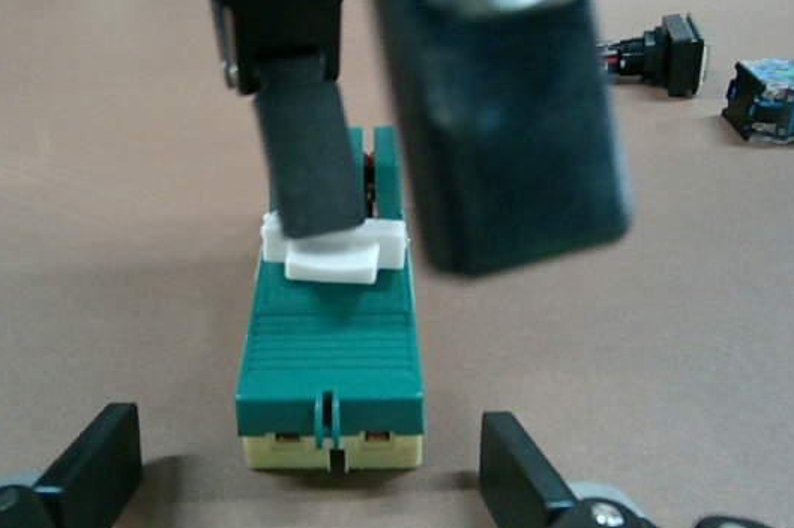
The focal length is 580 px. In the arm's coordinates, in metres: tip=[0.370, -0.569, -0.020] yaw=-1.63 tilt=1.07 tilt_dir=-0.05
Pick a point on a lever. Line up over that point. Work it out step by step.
Lever: at (333, 257)
Where the gripper would land: (311, 440)
Gap right in the image ≈ 0.008 m
Gap up in the image ≈ 0.020 m
Image right, in the arm's axes = (cos(yaw), sin(yaw)) = (cos(-1.63), sin(-1.63)) = (-0.059, -0.998)
Image up, in the arm's axes = (-sin(yaw), cos(yaw)) = (0.998, -0.059)
Move = gap right · image right + gap up · image up = 0.008 · (-0.059, -0.998) + 0.020 · (0.998, -0.059) = (0.019, -0.009) m
Goal = tip + move = (0.370, -0.569) + (0.019, -0.009) = (0.389, -0.578) m
Length of the move = √(0.019² + (-0.009)²) = 0.021 m
Already lined up (within 0.02 m)? 0.021 ≥ 0.02, so no
